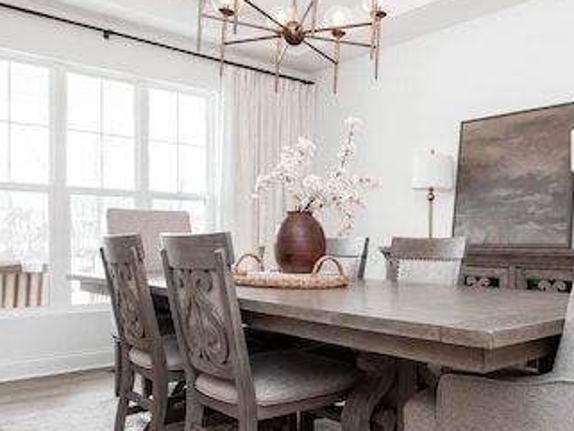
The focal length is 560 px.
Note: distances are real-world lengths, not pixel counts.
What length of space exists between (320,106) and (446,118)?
1.66 metres

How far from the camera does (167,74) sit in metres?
4.84

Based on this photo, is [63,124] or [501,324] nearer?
[501,324]

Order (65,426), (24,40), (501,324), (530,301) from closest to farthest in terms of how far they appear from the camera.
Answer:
(501,324) < (530,301) < (65,426) < (24,40)

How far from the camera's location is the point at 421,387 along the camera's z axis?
6.65ft

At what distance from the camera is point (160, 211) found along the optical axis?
13.2 ft

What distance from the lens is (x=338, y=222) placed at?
5.31 metres

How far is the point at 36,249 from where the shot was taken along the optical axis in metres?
4.37

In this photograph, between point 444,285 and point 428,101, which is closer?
point 444,285

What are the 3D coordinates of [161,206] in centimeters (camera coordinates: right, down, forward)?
(-97, -6, 486)

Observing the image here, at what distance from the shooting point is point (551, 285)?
3.04 metres

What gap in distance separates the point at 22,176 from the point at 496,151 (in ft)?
10.8

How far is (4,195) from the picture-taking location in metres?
4.28

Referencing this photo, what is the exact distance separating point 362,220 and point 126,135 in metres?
2.00

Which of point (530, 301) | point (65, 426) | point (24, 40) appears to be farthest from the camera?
point (24, 40)

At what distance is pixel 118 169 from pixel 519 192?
3023 mm

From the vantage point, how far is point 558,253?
2986 millimetres

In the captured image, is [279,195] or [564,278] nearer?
[564,278]

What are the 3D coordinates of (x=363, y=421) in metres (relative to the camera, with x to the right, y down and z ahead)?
(0.25, 0.66, 1.73)

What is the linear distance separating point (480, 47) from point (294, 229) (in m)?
2.39

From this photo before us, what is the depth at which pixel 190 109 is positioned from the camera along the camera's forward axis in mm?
5032

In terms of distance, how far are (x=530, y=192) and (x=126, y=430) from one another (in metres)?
2.72

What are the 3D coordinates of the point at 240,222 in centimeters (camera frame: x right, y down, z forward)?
(-37, 7, 501)
